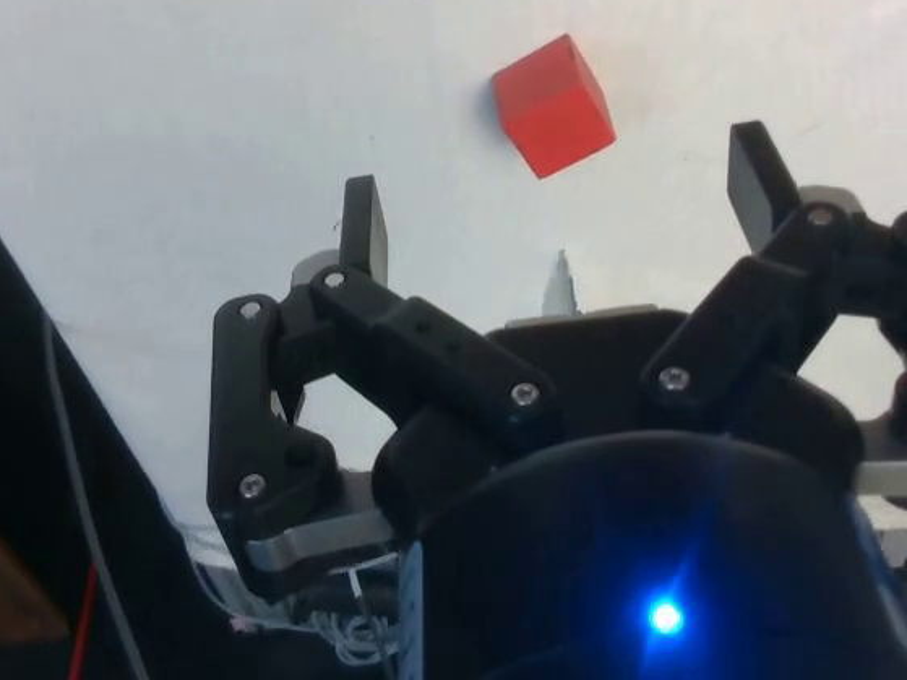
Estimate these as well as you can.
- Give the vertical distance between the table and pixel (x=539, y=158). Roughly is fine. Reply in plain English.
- Its height is 5 cm.
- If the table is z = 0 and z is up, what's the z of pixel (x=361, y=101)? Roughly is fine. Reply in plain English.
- Its height is 0 cm.
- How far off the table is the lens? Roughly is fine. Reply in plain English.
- The camera is at 49 cm.
